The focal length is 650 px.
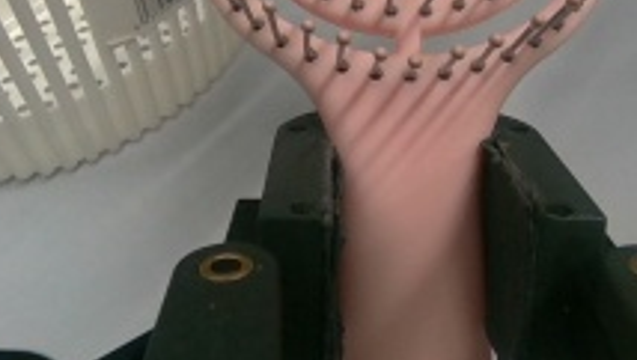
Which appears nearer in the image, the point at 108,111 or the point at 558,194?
the point at 558,194

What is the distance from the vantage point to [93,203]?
0.700 feet

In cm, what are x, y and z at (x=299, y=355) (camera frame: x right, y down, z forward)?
(-0.2, 2.1, 8.1)

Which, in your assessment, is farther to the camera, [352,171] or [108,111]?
[108,111]

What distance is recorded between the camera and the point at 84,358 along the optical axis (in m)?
0.18

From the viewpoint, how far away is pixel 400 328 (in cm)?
8.9

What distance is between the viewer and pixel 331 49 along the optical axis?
0.08 meters

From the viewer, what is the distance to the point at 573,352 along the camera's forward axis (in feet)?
0.26

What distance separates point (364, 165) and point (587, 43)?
0.642 ft

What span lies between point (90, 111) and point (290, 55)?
0.13 meters

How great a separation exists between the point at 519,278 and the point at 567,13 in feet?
0.12

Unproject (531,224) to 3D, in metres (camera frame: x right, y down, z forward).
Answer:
(0.025, 0.005, 0.074)

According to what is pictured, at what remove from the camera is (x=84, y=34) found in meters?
0.20

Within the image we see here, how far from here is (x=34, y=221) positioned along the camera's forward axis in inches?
8.27

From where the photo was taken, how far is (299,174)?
0.09m

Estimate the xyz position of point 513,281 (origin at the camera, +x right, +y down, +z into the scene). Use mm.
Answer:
(24, 12, 80)

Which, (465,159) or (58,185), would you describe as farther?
(58,185)

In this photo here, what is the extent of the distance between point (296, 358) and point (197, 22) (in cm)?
15.0

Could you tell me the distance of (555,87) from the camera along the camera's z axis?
0.23 meters

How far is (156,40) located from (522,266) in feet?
0.49

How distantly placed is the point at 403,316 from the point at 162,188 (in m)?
0.14
